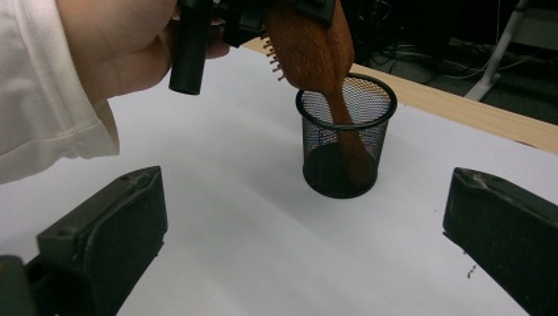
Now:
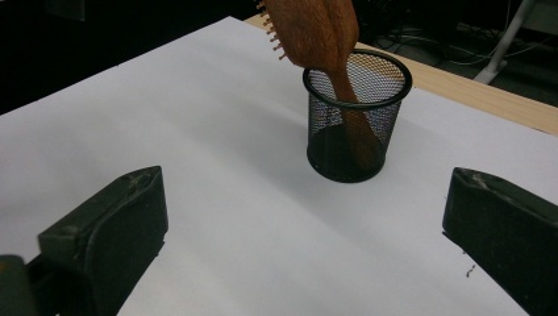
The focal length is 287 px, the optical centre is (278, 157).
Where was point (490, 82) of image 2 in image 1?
[484, 95]
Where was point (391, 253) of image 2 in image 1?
[385, 265]
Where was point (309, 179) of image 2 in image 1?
[306, 196]
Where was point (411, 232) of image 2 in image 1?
[403, 244]
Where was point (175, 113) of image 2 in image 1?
[178, 135]
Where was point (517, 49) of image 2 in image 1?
[509, 62]
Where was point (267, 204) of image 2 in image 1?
[267, 221]
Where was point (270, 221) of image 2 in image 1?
[269, 237]
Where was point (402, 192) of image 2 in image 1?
[394, 207]
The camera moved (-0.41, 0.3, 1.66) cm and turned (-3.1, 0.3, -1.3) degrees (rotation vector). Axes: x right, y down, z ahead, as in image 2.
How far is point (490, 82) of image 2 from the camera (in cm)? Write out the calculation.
In image 1: (484, 95)
Lens distortion: small
Without the rotation = (484, 95) rotated by (3.1, -0.3, 1.3) degrees = (486, 84)
Disparity in x = 486 - 490 = -4 px, too small to triangulate
Depth ~ 137.1 cm
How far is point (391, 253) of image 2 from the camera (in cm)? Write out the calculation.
In image 1: (385, 265)
Lens distortion: small
Without the rotation = (385, 265) rotated by (3.1, -0.3, 1.3) degrees = (379, 250)
Disparity in x = 379 - 391 = -12 px
Pixels from centre = 379 - 278 = 101 px
Depth = (focal length * move right - pixels from centre * move ahead) / disparity = (287 * (-0.41) - 101 * 1.66) / (-12) = (-117.67 - 167.66) / (-12) = -285.33 / (-12) = 23.8 cm
